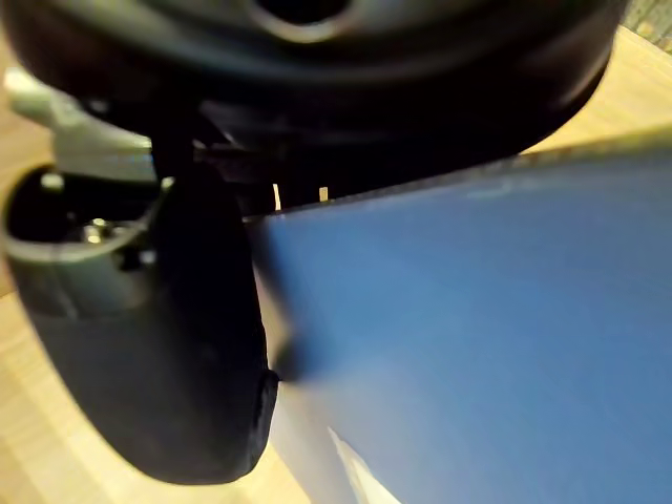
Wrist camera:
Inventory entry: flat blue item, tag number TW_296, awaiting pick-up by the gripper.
Input: Pixel column 248, row 130 — depth? Answer in a sentence.
Output: I'd say 5.2 centimeters.
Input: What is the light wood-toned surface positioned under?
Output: The light wood-toned surface is under the flat blue object and the black gripper.
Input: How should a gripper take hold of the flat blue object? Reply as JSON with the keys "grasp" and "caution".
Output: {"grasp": "pinch it by an edge", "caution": "grip gently so it does not bend or crease"}
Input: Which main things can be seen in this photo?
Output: A black gripper, a flat blue object and a light wood-toned surface are in view.
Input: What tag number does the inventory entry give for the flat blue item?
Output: The tag number of the flat blue item is TW_296.
Input: Find the real distance, not the image one, between the folder at pixel column 471, row 315 and pixel column 248, row 130. Tell me briefly.
Output: Just about 4.4 centimeters.
Input: depth of the folder at pixel column 471, row 315
Tell me briefly.
Output: Close to 4.0 centimeters.
